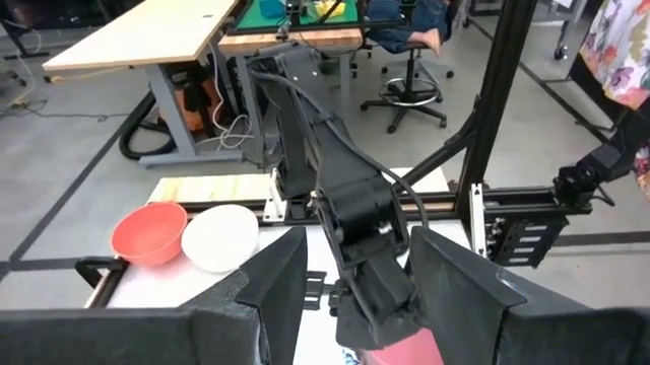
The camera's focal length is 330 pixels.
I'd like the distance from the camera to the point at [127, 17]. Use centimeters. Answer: 219.1 centimeters
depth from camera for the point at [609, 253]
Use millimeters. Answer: 1606 millimeters
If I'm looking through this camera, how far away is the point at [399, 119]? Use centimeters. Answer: 254.6 centimeters
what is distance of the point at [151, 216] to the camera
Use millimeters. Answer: 716 millimeters
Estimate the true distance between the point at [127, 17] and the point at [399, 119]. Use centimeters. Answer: 203.4 centimeters
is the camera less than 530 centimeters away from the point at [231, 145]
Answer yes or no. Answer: yes
